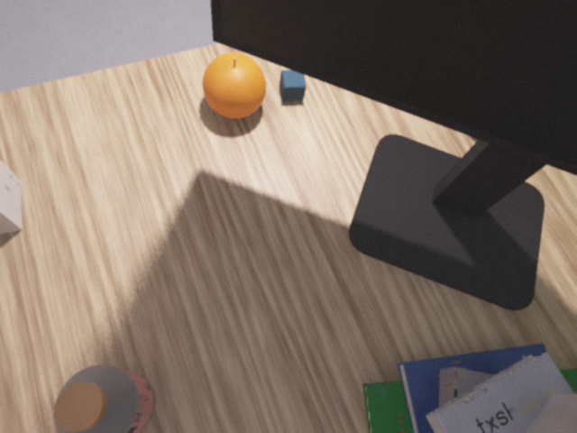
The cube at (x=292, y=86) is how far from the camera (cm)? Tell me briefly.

Estimated at 53.6cm.

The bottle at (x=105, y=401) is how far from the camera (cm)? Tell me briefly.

Estimated at 29.5cm.

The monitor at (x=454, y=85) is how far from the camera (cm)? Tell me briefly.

Estimated at 34.1cm.

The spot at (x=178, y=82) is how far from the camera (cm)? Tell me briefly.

Estimated at 55.4cm.

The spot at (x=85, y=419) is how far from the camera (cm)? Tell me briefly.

Estimated at 28.4cm.

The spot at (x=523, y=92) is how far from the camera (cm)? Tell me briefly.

Estimated at 32.5cm.

